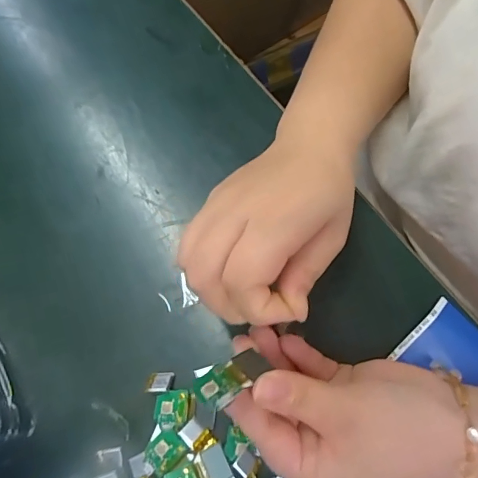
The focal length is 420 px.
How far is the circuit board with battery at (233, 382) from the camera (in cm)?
21.0
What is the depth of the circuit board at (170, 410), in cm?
27.4
